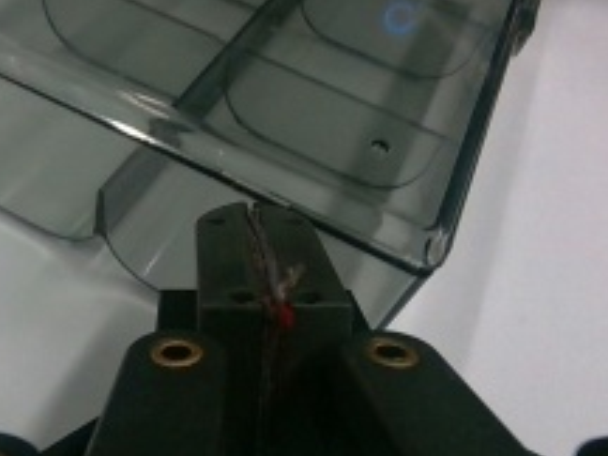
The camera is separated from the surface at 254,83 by 19 centimetres.
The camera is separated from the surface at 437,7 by 25 centimetres.
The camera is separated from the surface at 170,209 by 12 centimetres.
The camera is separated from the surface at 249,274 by 8 centimetres.
